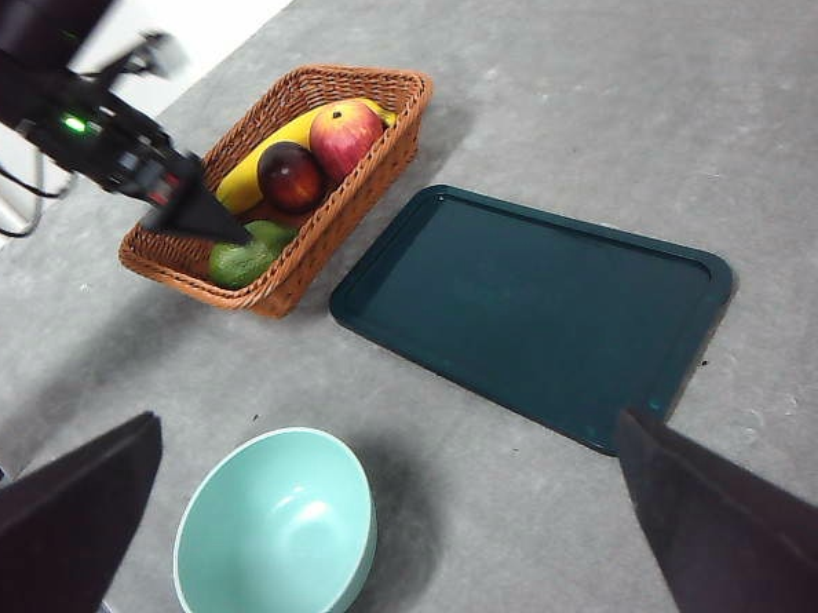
- Tell me how far into the scene the dark teal tray at pixel [568, 320] sits, measured from the camera. Tell me briefly.
- About 434 mm.
- What lateral offset do the fingertips have to make up to be aligned with the dark teal tray at pixel [568, 320]? Tell me briefly.
- Should be 125 mm right.
